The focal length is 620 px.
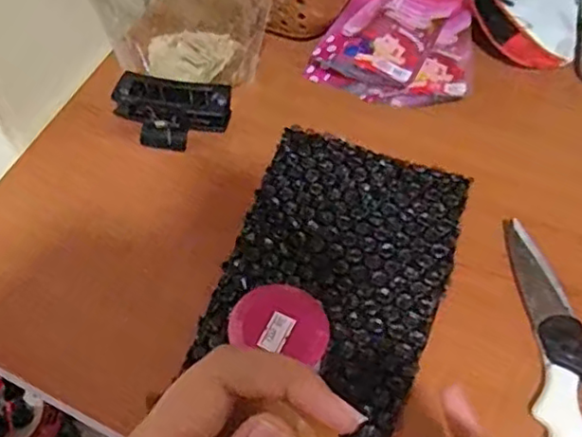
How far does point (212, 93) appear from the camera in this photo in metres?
0.440

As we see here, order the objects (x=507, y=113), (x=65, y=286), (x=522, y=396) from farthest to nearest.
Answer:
(x=507, y=113) → (x=65, y=286) → (x=522, y=396)

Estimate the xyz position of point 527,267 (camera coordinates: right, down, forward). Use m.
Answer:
(0.138, 0.029, 0.391)

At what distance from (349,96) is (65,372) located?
0.283 meters

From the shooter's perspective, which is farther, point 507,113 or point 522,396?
point 507,113

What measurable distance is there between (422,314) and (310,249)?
7.5 cm

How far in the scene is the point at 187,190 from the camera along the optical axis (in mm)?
422

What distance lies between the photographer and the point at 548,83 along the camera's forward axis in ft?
1.556

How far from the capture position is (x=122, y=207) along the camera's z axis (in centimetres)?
41.0

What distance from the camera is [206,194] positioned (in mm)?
420

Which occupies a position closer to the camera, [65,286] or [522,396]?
[522,396]

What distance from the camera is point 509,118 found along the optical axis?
0.465 metres

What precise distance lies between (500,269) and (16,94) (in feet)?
1.098

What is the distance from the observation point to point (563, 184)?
0.442 metres

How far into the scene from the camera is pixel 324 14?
1.555 ft

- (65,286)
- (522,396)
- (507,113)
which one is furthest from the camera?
(507,113)

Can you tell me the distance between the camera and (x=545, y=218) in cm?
41.8

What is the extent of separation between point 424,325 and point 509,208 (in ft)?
0.339

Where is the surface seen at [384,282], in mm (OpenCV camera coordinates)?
(55, 38, 384)

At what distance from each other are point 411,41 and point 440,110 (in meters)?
0.054

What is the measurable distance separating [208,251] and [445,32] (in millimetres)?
249

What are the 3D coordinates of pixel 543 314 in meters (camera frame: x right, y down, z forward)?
(0.141, 0.054, 0.374)
